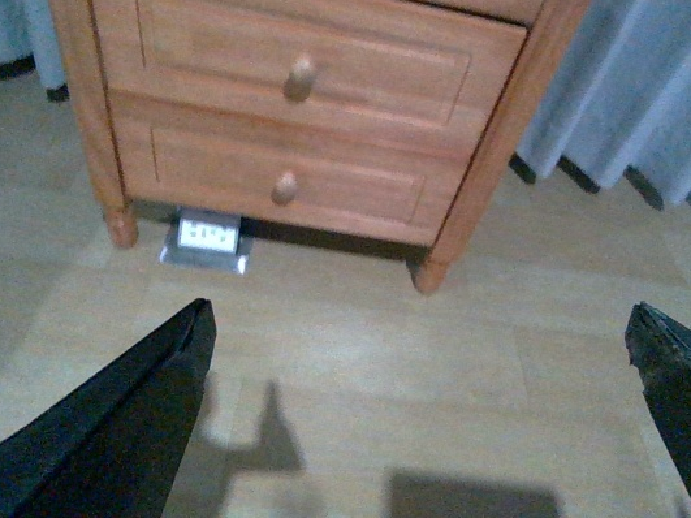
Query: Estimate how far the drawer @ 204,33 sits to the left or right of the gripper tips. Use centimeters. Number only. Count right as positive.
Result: -15.3
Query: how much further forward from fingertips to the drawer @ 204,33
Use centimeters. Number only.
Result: 38.5
